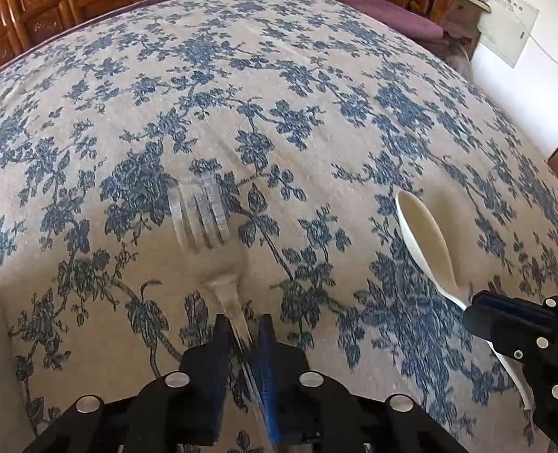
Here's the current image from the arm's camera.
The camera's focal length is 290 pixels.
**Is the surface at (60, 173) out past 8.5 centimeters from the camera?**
Yes.

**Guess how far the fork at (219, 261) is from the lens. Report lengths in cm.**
14.2

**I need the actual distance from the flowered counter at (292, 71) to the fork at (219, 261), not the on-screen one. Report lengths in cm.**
19.8

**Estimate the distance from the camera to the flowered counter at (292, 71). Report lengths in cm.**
24.6

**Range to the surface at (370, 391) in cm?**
11.5

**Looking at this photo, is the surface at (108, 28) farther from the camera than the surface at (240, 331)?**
Yes.

